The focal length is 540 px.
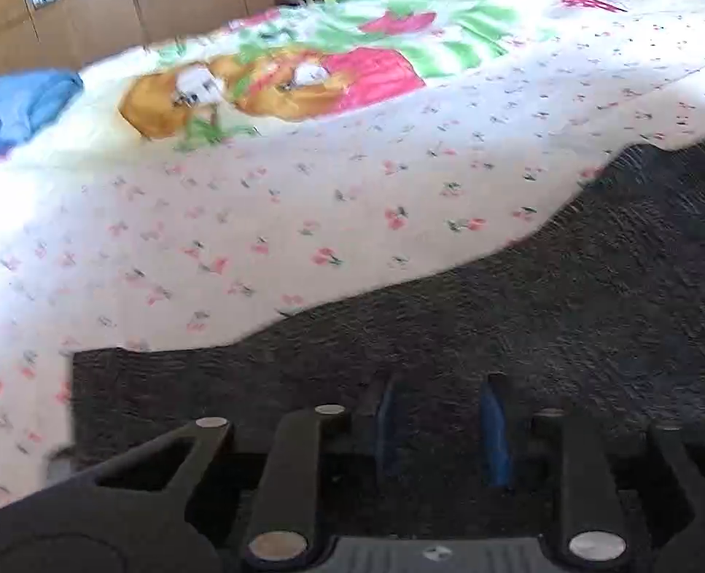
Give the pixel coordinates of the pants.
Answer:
(687, 307)

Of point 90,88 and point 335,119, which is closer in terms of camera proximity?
point 335,119

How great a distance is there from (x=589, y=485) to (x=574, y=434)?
1.8 centimetres

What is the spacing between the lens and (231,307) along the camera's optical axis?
0.28m

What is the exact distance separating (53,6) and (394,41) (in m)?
1.88

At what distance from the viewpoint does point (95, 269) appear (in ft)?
1.15

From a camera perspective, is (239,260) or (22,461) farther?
(239,260)

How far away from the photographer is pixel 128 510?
0.07m

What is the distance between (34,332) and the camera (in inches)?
12.22

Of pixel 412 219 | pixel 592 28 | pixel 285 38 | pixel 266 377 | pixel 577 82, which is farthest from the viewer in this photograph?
pixel 285 38

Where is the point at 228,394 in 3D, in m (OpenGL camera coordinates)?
(-0.048, -0.041, -0.203)

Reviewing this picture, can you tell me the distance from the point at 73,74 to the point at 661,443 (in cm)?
103.1

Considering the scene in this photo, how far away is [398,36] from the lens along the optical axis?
648 mm

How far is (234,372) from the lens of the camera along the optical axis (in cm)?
21.1

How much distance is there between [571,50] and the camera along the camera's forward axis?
1.679 feet

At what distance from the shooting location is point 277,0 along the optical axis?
1.98 meters

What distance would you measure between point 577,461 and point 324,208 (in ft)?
0.88

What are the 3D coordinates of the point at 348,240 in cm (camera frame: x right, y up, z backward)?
(-0.2, 2.5, -29.8)

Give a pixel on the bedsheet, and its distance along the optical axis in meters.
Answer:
(213,227), 0.348 meters
